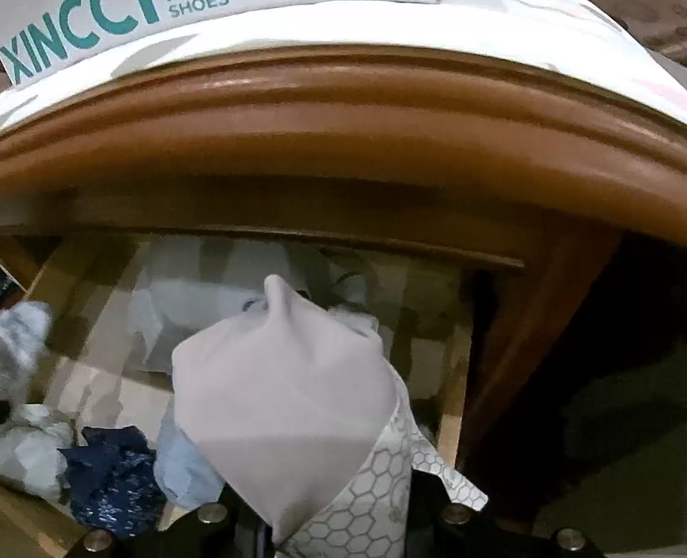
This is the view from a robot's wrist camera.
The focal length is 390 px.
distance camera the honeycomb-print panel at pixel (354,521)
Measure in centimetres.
Roughly 6.9 centimeters.
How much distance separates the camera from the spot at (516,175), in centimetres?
7.6 centimeters from the camera.
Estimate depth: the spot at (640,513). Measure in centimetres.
Its depth is about 15.1 centimeters.
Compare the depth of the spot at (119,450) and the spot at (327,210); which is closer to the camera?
The spot at (327,210), by the look of it.
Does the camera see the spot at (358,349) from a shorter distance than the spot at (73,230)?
yes
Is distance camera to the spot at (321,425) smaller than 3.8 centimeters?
no
